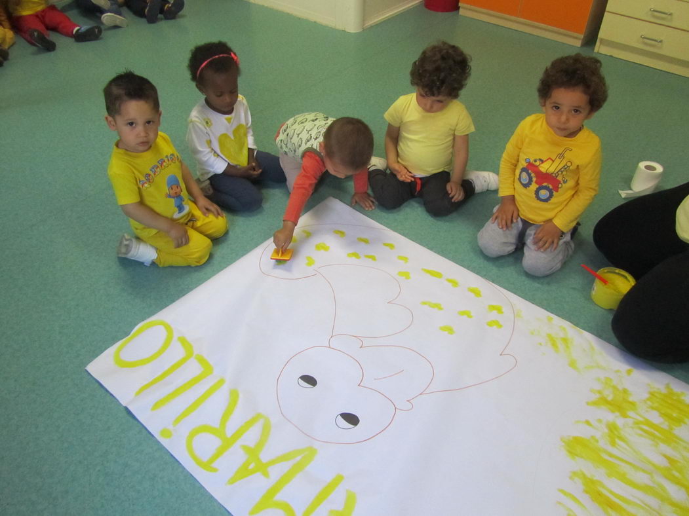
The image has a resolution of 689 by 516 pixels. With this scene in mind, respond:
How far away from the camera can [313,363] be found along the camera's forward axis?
1086mm

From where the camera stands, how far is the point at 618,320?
112 centimetres

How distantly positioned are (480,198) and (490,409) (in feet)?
2.55

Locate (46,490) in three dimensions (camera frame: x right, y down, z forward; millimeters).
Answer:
(-547, 427, 918)

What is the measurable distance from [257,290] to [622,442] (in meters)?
0.85

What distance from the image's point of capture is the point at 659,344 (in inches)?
41.7

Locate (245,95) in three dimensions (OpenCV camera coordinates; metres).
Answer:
(-0.41, -0.68, 2.08)

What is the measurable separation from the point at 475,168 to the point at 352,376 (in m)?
0.95

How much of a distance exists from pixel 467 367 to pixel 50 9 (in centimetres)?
275

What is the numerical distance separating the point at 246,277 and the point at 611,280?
912 millimetres

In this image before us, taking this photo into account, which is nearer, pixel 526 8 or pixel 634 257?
pixel 634 257

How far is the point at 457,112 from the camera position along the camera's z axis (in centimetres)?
142

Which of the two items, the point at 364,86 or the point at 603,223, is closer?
the point at 603,223

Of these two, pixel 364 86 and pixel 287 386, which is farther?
pixel 364 86

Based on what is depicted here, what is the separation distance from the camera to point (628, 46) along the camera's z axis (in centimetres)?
235

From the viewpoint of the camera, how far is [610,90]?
213 centimetres

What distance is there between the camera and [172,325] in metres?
1.15

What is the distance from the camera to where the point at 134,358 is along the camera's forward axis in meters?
1.09

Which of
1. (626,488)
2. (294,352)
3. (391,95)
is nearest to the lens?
(626,488)

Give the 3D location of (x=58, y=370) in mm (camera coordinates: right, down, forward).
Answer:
(-625, 247, 1095)

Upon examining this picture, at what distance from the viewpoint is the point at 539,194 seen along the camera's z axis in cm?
129

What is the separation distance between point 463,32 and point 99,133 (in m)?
1.89

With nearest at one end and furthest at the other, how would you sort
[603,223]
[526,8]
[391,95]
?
1. [603,223]
2. [391,95]
3. [526,8]
